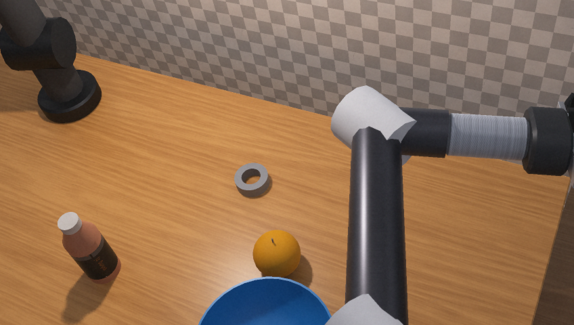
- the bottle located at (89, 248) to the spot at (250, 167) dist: 29 cm
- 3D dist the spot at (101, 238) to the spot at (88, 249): 3 cm
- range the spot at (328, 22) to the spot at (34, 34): 51 cm
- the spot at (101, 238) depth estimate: 93 cm
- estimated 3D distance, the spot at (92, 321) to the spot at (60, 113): 43 cm
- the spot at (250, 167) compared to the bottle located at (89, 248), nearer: the bottle located at (89, 248)
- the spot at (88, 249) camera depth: 91 cm
